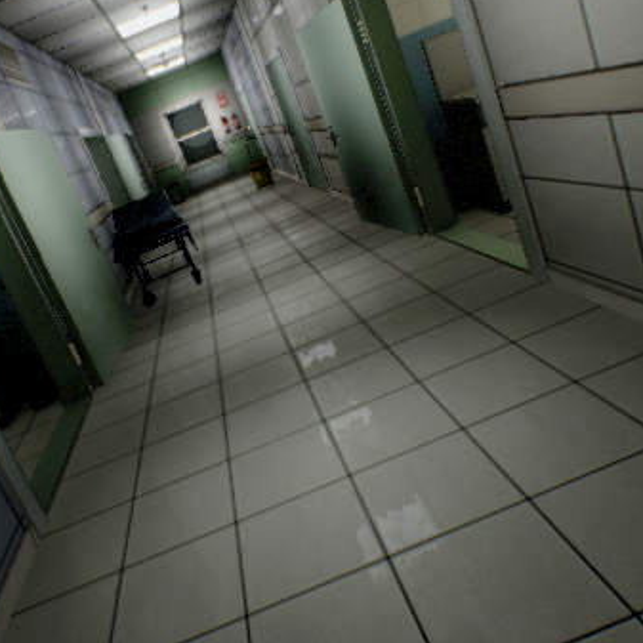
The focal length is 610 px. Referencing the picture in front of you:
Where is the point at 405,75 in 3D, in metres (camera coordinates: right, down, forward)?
(0.64, -1.94, 4.73)

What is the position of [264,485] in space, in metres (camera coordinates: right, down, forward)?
(-0.26, 0.70, 2.73)

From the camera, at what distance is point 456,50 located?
5.11 m

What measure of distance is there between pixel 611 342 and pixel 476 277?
4.24ft

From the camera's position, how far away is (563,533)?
2.00 m

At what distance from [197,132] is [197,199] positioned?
2.19m

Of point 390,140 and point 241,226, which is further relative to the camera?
point 241,226

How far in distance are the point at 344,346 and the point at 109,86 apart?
12244 millimetres

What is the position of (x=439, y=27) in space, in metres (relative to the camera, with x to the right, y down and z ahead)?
(0.97, -2.47, 5.04)

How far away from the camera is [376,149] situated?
523 cm

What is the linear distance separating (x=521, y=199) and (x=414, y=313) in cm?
92

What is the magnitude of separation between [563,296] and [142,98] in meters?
14.7

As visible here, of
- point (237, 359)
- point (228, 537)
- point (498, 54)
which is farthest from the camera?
point (237, 359)

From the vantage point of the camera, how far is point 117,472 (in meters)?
3.28

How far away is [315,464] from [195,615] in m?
0.81

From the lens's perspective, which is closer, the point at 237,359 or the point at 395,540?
the point at 395,540

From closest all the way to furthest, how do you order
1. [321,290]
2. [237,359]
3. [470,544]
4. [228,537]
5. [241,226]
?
1. [470,544]
2. [228,537]
3. [237,359]
4. [321,290]
5. [241,226]

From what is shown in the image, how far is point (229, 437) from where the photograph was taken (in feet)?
10.5

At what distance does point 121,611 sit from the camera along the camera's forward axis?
2291 mm

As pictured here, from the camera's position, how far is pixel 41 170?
15.4 feet

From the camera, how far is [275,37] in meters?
7.95

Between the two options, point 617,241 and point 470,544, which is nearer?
point 470,544

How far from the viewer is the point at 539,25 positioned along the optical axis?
2.65m
